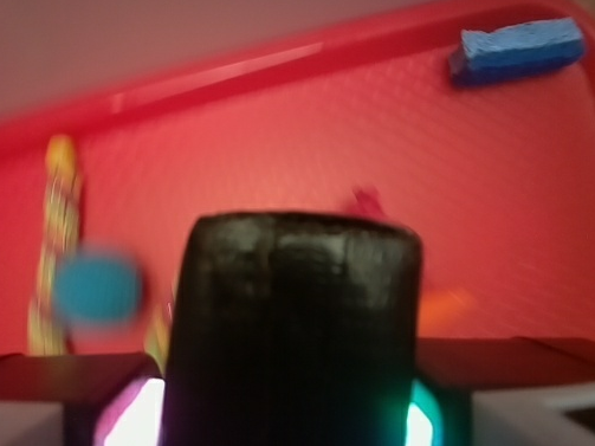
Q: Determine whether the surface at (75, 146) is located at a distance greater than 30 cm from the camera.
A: no
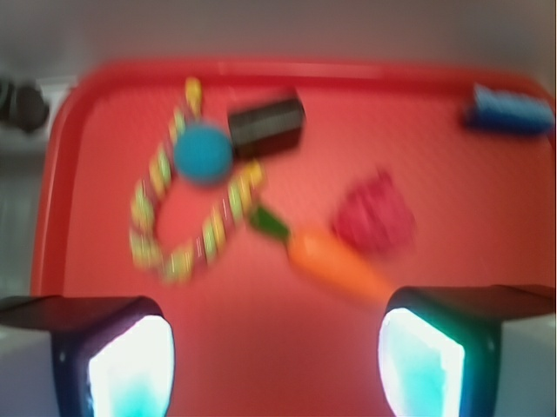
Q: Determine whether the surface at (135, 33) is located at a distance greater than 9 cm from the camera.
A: yes
